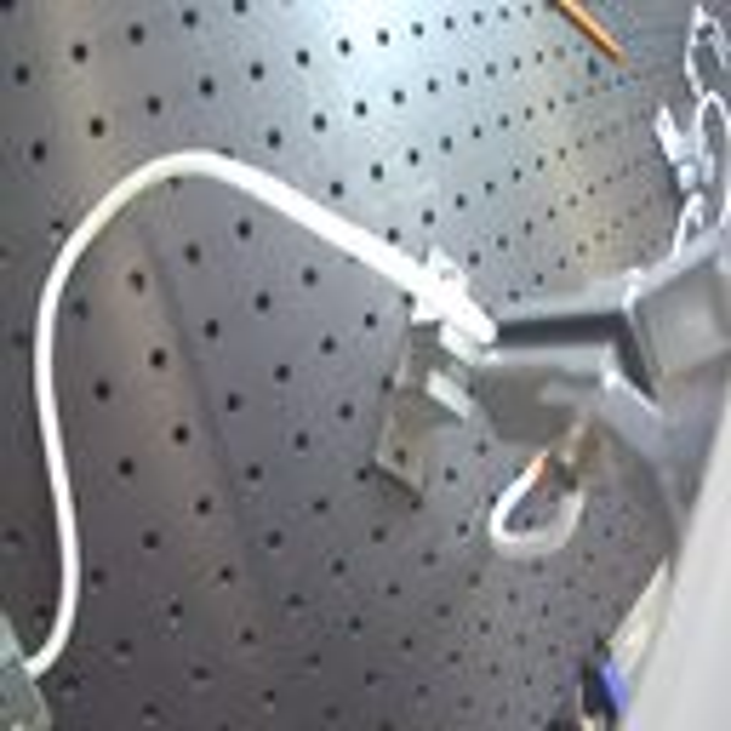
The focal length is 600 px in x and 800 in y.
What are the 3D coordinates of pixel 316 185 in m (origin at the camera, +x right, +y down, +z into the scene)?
(-0.025, -0.064, 0.270)

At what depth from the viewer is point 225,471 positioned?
0.245 metres

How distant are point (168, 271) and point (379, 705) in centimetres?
18.8

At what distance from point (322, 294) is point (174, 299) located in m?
0.069

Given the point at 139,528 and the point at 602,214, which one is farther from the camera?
the point at 602,214

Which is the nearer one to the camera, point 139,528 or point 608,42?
point 139,528

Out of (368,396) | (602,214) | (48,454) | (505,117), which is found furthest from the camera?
(602,214)

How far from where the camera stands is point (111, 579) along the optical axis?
0.710ft

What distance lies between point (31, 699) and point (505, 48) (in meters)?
0.354

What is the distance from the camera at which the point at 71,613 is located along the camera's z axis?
19.6cm

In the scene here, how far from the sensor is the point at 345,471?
27.8 cm

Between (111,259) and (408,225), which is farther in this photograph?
(408,225)

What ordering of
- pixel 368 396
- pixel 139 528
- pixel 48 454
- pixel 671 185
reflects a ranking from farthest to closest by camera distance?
pixel 671 185 → pixel 368 396 → pixel 139 528 → pixel 48 454

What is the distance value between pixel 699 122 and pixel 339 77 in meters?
0.363

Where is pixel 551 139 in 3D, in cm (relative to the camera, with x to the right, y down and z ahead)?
(11.6, -11.2, 36.6)

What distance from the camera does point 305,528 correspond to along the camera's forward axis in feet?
0.871

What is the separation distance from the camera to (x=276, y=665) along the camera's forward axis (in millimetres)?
256

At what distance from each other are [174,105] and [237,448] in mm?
112

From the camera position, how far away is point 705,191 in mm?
477

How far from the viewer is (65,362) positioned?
0.681ft

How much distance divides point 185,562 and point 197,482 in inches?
1.00

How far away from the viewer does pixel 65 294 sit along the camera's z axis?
0.208m

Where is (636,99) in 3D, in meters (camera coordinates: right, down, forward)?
(0.213, -0.163, 0.431)
